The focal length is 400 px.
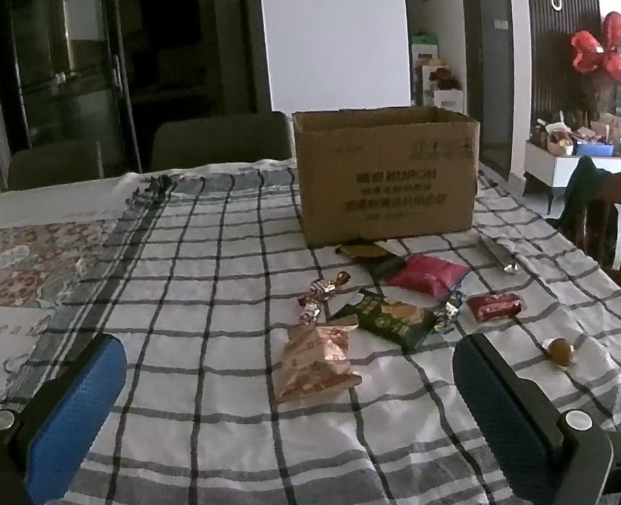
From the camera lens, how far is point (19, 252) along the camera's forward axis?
1.801 ft

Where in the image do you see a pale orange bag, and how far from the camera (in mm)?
[317, 363], 285 mm

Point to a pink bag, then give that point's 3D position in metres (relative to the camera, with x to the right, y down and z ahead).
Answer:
(427,273), at (0.120, 0.022, 0.395)

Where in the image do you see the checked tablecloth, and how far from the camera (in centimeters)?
[178,302], 41.1 centimeters

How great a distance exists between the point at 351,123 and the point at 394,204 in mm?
161

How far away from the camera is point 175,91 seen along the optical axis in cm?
167.3

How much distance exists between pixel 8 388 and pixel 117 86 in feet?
5.515

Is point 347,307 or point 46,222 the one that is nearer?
point 347,307

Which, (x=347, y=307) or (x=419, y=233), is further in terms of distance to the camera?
(x=419, y=233)

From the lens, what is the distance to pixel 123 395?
28.9cm

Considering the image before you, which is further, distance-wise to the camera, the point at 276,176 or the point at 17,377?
the point at 276,176

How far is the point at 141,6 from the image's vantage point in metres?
1.449

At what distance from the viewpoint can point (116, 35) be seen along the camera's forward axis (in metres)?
1.459

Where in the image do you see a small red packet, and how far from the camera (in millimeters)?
[495, 305], 342 millimeters

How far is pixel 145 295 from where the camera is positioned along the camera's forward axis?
42.7cm

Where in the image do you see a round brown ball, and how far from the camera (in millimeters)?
(561,352), 280 millimeters

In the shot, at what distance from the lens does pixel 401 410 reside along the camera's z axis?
0.266 meters

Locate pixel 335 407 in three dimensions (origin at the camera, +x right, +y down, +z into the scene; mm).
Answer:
(19, 114, 279)

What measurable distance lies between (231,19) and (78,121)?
2.979 ft

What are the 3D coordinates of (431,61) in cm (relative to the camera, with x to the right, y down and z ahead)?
(130.4, -198.3, 371.7)

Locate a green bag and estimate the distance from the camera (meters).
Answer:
[391,318], 0.351 meters

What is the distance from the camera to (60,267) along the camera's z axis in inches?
19.48

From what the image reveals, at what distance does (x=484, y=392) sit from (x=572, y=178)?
2.139ft
